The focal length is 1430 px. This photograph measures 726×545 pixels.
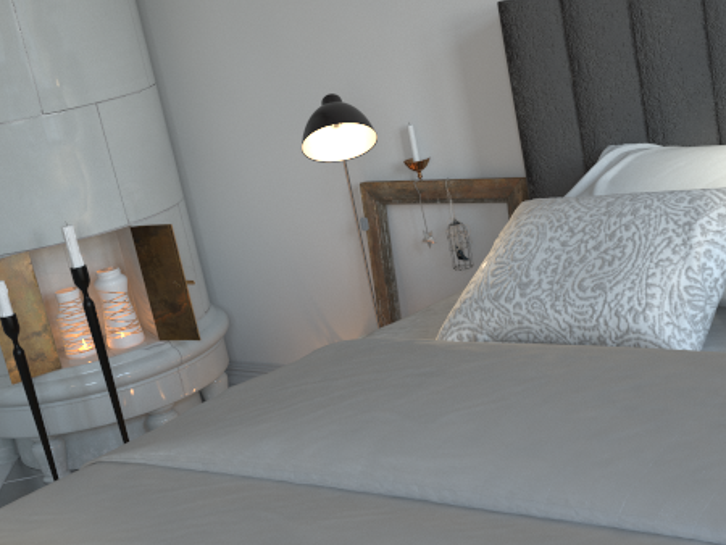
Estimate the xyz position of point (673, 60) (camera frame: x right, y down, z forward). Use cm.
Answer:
(62, -42, 286)

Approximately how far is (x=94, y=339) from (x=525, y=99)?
1.19 metres

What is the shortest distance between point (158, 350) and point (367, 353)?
1530mm

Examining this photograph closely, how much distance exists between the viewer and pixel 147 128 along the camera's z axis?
386cm

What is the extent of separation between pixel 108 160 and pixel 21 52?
1.08 ft

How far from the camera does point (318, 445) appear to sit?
1980 millimetres

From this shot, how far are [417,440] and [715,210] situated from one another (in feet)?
2.35

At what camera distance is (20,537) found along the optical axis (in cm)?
199

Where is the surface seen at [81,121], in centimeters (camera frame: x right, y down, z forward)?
(-69, -37, 369)

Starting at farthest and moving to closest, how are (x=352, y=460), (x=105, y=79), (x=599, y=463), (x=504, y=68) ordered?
1. (x=105, y=79)
2. (x=504, y=68)
3. (x=352, y=460)
4. (x=599, y=463)

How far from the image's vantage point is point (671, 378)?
6.14ft

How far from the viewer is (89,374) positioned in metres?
3.76

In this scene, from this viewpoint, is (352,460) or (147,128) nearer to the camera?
(352,460)

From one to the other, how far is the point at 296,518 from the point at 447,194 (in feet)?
5.92

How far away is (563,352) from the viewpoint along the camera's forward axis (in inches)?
82.7

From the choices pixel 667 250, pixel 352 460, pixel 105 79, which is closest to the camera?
pixel 352 460

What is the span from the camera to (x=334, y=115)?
9.54 ft

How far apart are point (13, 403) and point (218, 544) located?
83.5 inches

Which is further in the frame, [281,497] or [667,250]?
[667,250]

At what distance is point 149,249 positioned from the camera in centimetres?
378

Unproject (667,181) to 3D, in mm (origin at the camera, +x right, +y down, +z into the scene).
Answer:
(569, -171, 2667)

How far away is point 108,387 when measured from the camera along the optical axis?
3.54 metres

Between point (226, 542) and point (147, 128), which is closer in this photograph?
point (226, 542)
